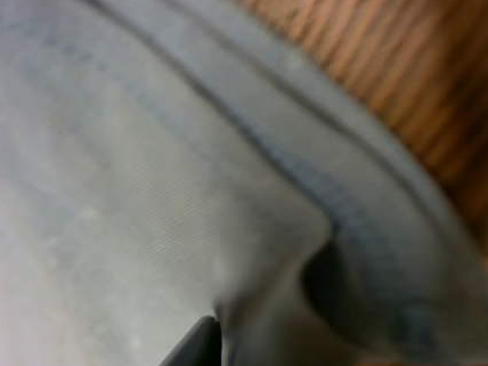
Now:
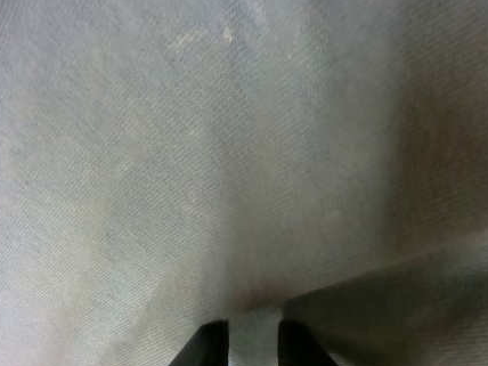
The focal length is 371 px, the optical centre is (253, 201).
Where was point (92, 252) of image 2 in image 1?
[22, 290]
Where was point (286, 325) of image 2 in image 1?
on the gripper
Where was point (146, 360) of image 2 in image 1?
out of view
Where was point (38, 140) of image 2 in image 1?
out of view
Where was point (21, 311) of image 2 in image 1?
out of view
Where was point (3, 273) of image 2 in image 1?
out of view
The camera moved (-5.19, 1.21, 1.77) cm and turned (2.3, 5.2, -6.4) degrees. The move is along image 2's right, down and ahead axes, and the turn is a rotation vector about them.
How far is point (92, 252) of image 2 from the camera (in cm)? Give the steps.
In image 1: (22, 290)
Lens distortion: small
With the camera's turn undone = (22, 290) rotated by (-2.3, -5.2, 6.4) degrees = (-40, 282)
Parallax in x = -40 - 92 = -132 px
Pixels from centre = -40 - 253 = -293 px
Depth = (focal length · move right - pixels from centre · move ahead) / parallax = (371 · (-5.19) - (-293) · 1.77) / (-132) = (-1925.49 - (-518.61)) / (-132) = -1406.88 / (-132) = 10.7 cm
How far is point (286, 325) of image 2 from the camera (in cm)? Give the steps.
In image 1: it moves with the camera, so can't triangulate
Estimated depth ≈ 8.5 cm
